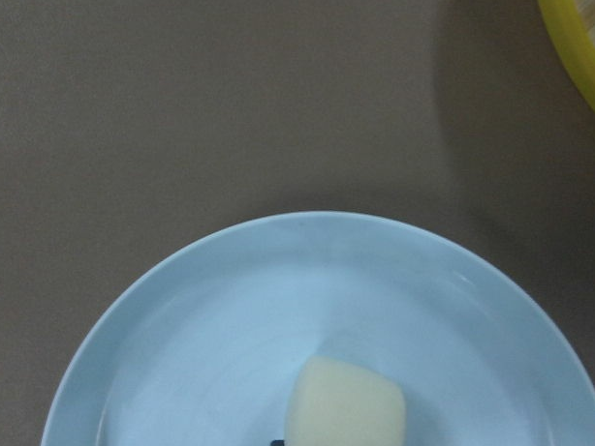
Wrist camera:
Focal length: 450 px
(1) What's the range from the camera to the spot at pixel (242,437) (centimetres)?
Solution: 16.0 cm
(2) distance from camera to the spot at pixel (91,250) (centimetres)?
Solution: 17.1 cm
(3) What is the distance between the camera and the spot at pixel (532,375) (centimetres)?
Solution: 15.0 cm
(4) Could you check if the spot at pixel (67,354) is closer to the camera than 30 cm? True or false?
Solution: True
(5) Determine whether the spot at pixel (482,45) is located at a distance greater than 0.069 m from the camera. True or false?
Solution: True
